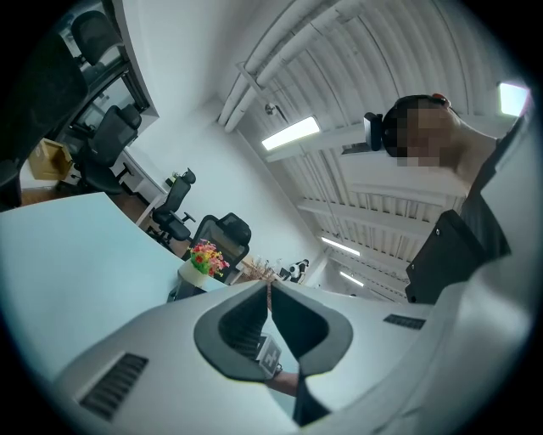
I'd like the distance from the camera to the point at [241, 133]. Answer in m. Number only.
3.071
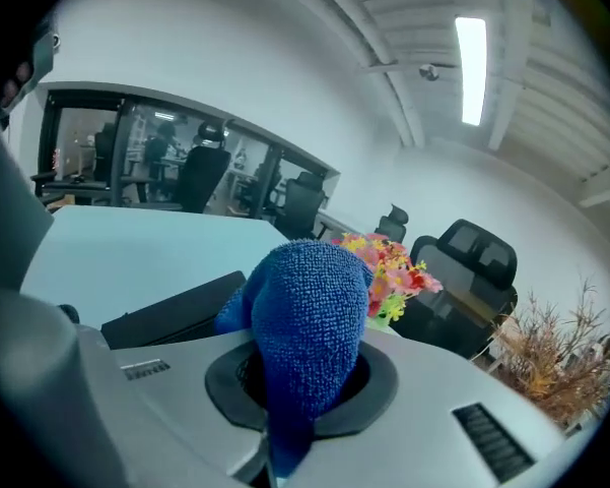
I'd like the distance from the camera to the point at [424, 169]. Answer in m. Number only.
2.273
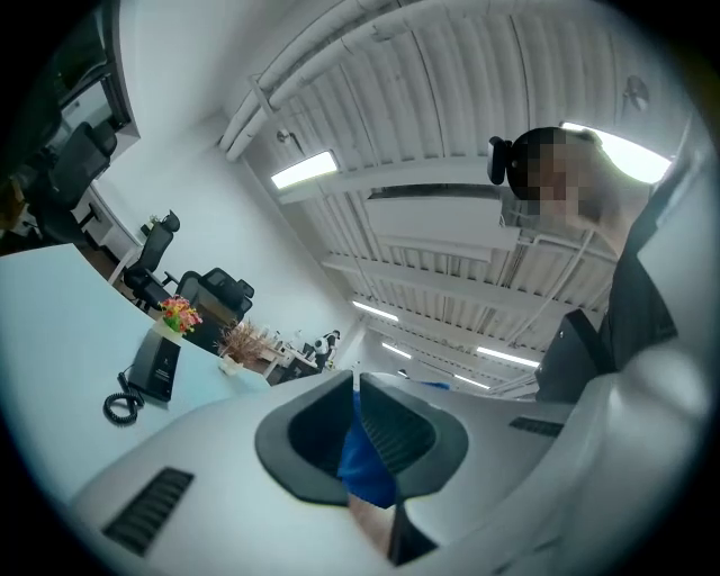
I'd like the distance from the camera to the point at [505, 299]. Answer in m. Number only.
2.401
